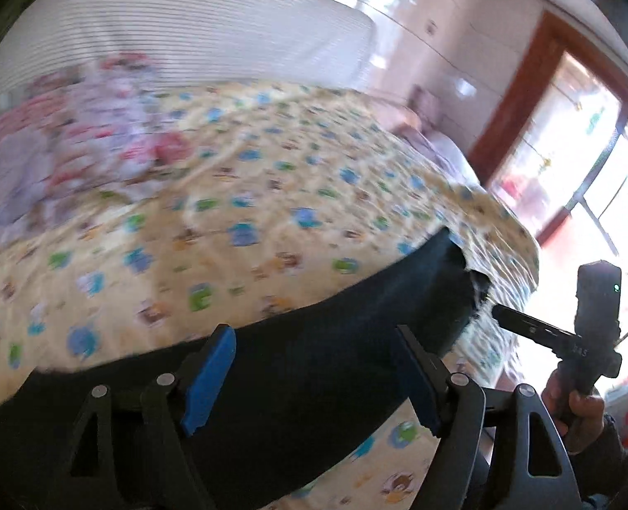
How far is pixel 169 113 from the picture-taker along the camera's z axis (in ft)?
1.09

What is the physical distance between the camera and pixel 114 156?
23.7 cm

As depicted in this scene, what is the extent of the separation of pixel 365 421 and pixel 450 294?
5.96 inches

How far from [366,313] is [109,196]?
1.056 feet

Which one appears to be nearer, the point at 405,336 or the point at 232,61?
the point at 405,336

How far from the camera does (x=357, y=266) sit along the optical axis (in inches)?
10.37

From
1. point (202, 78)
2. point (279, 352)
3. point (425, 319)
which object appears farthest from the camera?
point (202, 78)

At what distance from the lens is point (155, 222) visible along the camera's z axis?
0.25 m

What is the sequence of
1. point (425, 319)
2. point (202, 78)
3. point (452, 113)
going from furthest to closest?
point (452, 113)
point (202, 78)
point (425, 319)

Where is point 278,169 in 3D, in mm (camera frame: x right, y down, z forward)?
(-49, -120, 341)

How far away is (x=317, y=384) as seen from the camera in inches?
6.56

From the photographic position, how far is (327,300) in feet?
0.70

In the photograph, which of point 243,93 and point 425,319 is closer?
point 425,319

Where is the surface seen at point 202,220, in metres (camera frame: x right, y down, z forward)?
(-0.121, -0.038, 0.258)

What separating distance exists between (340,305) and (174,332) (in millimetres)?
144

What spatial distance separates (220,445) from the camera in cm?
12.3

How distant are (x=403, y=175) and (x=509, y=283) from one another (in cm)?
27.3

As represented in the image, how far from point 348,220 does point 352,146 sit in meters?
0.22

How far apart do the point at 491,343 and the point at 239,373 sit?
0.28 m

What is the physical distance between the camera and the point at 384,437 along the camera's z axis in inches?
6.19

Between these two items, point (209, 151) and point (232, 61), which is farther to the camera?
point (232, 61)

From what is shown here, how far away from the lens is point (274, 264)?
0.24 meters

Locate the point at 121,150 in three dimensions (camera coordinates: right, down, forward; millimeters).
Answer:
(-252, -140, 244)
